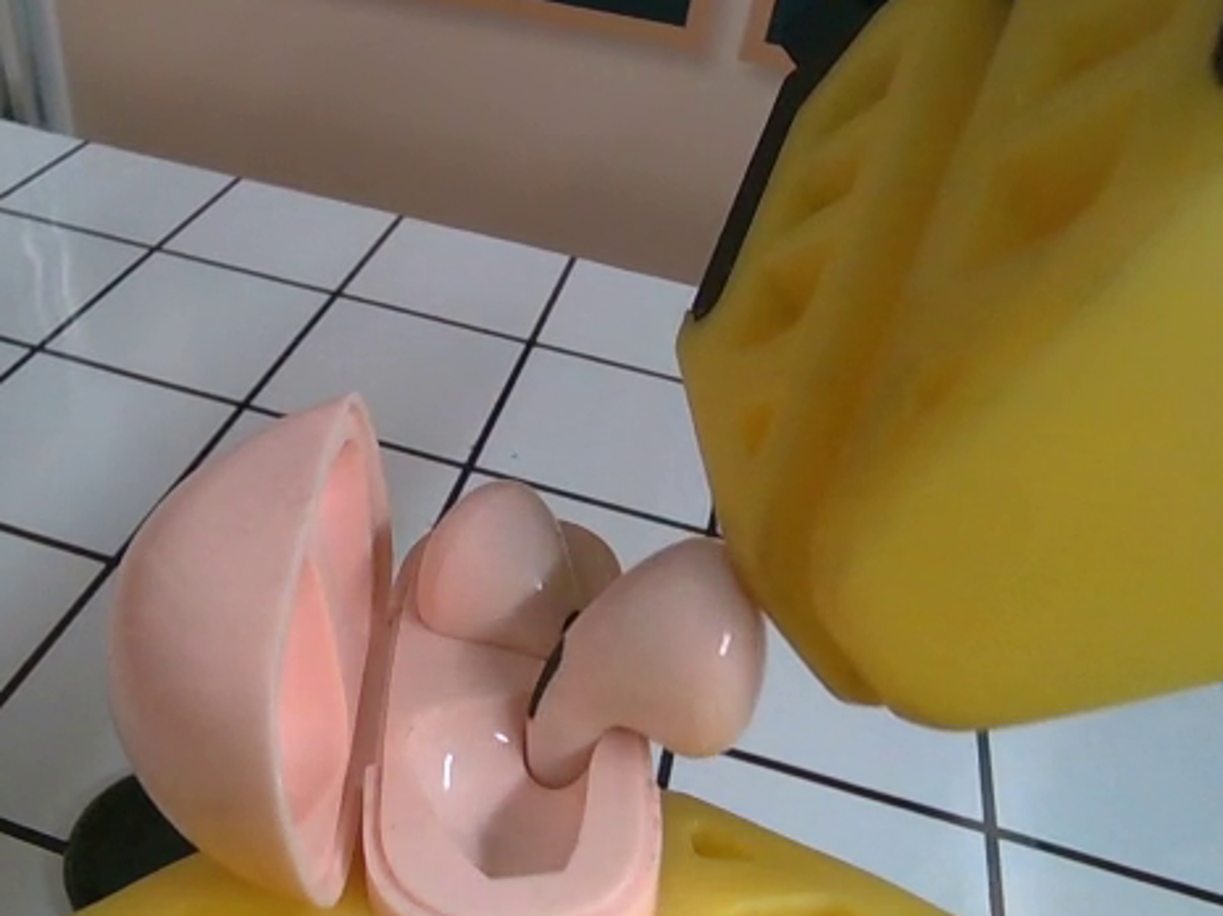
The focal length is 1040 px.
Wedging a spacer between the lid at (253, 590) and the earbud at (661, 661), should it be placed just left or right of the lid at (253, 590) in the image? right
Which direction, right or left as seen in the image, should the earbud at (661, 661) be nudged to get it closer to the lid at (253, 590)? left
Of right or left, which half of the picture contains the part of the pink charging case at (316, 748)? left
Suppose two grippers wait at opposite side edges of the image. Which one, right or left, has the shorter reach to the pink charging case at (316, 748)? left
